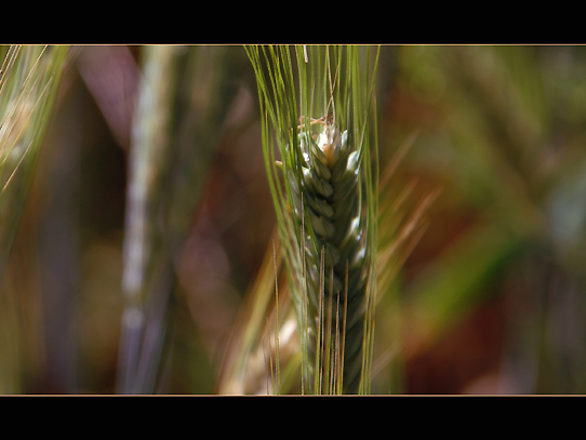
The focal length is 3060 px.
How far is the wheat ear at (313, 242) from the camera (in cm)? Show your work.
Edges: (311, 44), (311, 394)
Real size ≈ 7.5 cm
Size in pixels = 394 − 44 = 350 px
Distance from the camera = focal length × real size ÷ size in pixels = 3060 × 7.5 ÷ 350 = 65.6 cm
